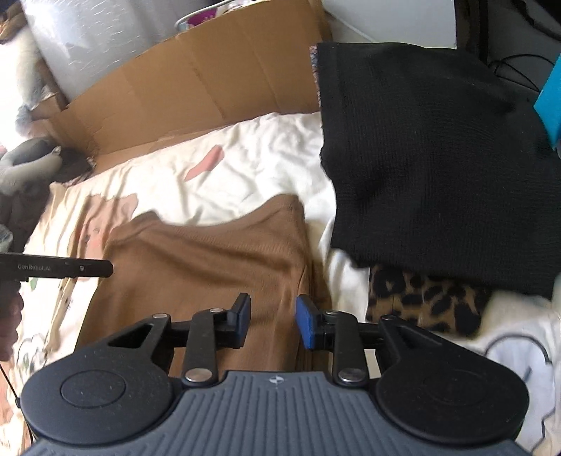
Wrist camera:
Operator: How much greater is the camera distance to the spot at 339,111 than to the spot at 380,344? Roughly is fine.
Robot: About 113 millimeters.
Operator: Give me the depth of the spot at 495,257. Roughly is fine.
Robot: About 140 millimeters.
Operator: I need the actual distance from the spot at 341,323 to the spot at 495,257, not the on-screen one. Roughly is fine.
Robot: About 142 millimeters.
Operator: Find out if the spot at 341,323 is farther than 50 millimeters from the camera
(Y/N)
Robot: Y.
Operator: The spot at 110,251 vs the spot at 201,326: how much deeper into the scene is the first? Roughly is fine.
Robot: About 191 millimeters.
